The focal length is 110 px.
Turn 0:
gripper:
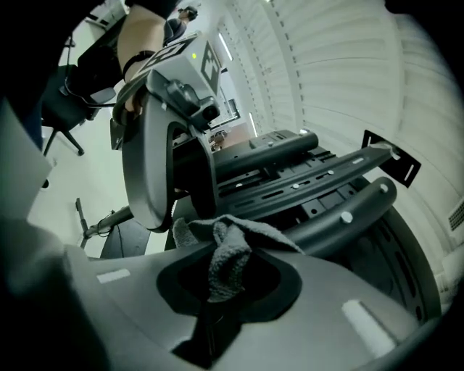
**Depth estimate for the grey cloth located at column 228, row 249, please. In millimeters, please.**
71 millimetres

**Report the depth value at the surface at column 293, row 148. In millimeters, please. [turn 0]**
243 millimetres

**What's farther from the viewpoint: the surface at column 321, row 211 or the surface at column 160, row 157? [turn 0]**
The surface at column 321, row 211

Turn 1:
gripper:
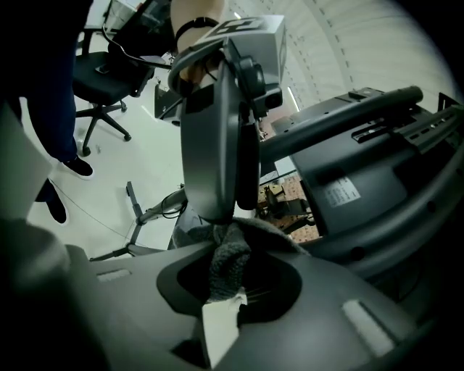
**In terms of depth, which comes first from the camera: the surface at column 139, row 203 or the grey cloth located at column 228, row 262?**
The grey cloth located at column 228, row 262

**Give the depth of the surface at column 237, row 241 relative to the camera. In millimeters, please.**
80 millimetres

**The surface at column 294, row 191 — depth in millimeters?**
2695 millimetres

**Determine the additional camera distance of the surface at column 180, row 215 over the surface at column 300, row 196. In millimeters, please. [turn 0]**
148 millimetres

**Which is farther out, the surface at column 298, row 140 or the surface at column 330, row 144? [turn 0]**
The surface at column 330, row 144

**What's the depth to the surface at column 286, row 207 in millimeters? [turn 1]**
2198 millimetres

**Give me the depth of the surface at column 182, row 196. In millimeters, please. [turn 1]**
370 millimetres

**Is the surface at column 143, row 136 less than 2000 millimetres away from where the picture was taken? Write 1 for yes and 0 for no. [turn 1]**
1

